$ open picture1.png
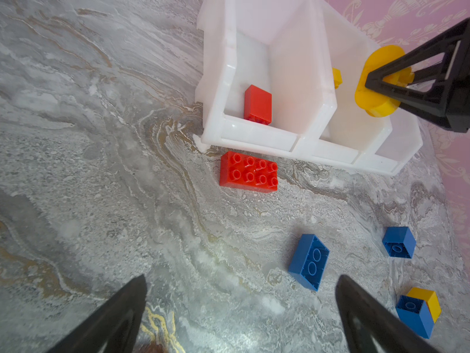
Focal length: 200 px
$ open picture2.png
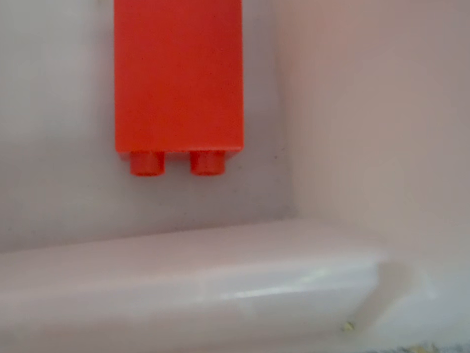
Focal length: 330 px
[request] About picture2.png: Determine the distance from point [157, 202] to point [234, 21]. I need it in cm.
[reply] 4.8
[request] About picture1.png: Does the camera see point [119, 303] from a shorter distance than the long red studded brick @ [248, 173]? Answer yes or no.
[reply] Yes.
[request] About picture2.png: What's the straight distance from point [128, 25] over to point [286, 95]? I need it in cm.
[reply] 4.8
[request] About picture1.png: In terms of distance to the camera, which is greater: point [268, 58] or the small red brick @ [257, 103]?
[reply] point [268, 58]
